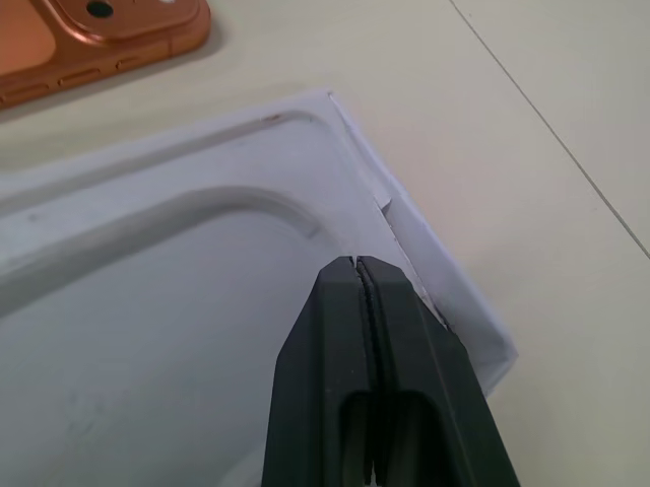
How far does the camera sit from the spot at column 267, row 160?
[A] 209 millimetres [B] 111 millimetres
[B]
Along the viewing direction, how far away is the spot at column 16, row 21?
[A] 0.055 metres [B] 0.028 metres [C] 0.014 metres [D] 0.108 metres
[D]
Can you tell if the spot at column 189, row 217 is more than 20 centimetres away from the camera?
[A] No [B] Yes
[A]
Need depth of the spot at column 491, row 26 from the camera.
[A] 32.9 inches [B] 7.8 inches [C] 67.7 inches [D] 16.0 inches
[B]
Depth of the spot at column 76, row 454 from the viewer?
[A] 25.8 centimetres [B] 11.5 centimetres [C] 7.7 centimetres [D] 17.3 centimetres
[C]
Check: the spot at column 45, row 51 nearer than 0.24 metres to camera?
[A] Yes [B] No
[A]
